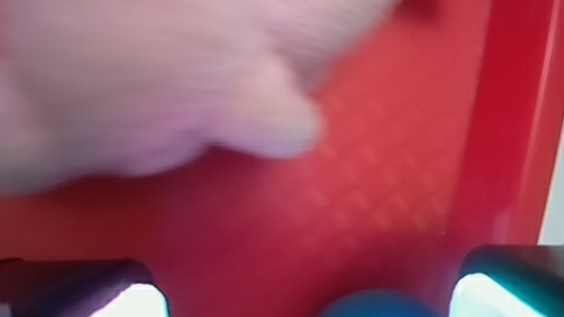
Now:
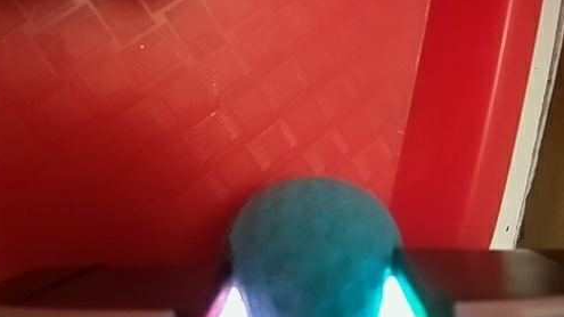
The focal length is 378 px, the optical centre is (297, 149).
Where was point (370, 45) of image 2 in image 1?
[417, 173]
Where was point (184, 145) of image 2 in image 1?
[281, 262]
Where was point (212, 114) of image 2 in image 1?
[301, 239]
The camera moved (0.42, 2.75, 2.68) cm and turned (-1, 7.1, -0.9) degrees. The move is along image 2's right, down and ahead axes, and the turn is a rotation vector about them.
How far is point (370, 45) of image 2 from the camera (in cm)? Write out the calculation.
Match in image 1: (417, 173)
Lens distortion: small
Without the rotation = (417, 173) rotated by (1, -7.1, 0.9) degrees = (367, 167)
Disparity in y = 167 - 45 = 122 px
Pixels from centre = 167 - 149 = 18 px
Depth = (focal length * move down - pixels from centre * move ahead) / disparity = (378 * 2.75 - 18 * 2.68) / 122 = (1039.5 - 48.24) / 122 = 991.26 / 122 = 8.1 cm
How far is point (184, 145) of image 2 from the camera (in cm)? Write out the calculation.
Match in image 1: (281, 262)
Lens distortion: small
Without the rotation = (281, 262) rotated by (1, -7.1, 0.9) degrees = (232, 256)
Disparity in y = 256 - 145 = 111 px
Pixels from centre = 256 - 149 = 107 px
Depth = (focal length * move down - pixels from centre * move ahead) / disparity = (378 * 2.75 - 107 * 2.68) / 111 = (1039.5 - 286.76) / 111 = 752.74 / 111 = 6.8 cm
